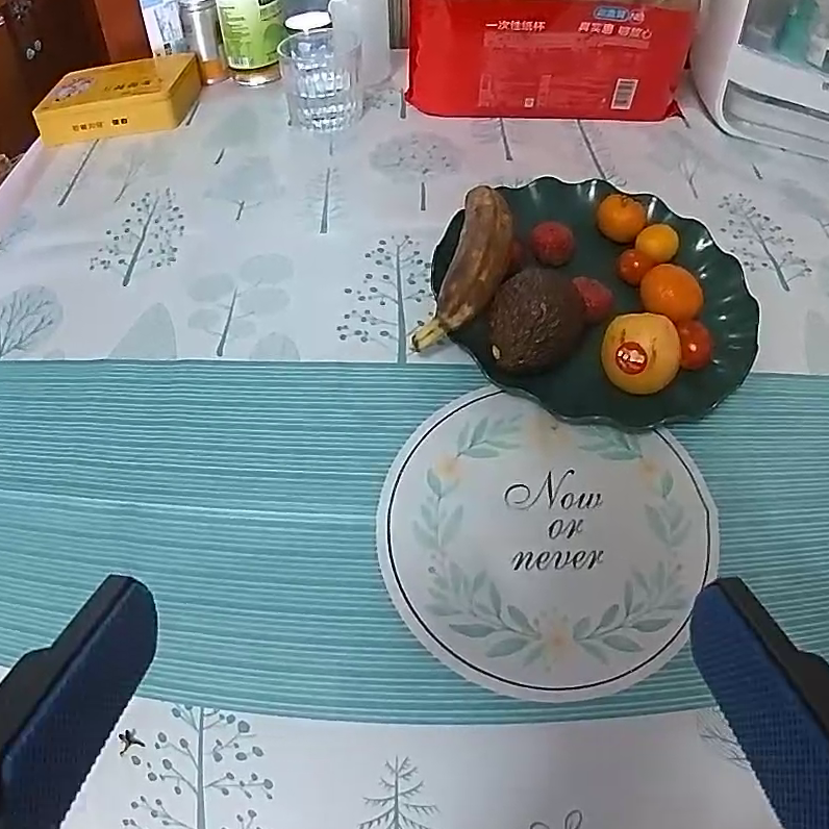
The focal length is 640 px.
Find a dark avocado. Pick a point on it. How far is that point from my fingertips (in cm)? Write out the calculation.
Where the fingertips would meet: pixel (414, 568), depth ~ 13.1 cm
Dark avocado: pixel (537, 313), depth ~ 37.9 cm
Ahead = object depth - fingertip depth = 37.9 - 13.1 = 24.8 cm
Right of the fingertips ~ 7.4 cm
Down from the fingertips ~ -8.7 cm
Distance = sqrt(ahead**2 + right**2 + down**2) = sqrt(24.8**2 + 7.4**2 + (-8.7)**2) = 27.3 cm
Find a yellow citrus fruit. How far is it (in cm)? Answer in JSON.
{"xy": [659, 239], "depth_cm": 46.0}
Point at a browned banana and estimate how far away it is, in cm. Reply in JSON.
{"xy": [474, 276], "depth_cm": 39.5}
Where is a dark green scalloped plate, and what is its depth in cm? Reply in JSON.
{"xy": [578, 394], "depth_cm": 39.6}
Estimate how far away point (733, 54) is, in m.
0.52
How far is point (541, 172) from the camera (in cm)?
55.8
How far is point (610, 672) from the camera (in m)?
0.31
